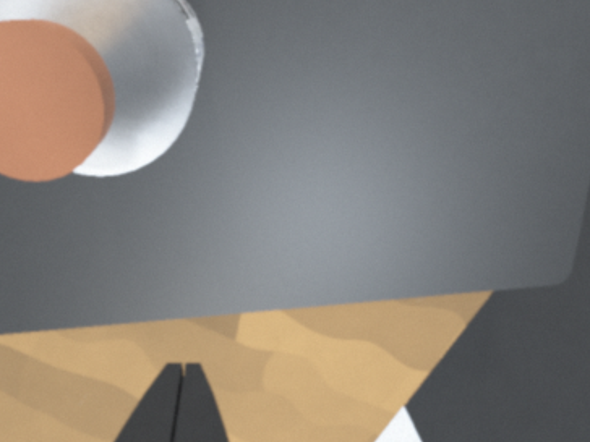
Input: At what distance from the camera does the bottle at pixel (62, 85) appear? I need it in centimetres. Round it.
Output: 10 centimetres
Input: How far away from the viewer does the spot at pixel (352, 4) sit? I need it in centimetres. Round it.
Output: 28 centimetres
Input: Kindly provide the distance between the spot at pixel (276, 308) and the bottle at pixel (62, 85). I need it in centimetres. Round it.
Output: 26 centimetres
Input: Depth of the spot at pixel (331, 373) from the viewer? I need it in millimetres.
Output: 370 millimetres
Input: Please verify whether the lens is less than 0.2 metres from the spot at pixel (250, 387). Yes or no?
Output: no
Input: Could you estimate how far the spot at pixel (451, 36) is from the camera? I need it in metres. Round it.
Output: 0.30 metres
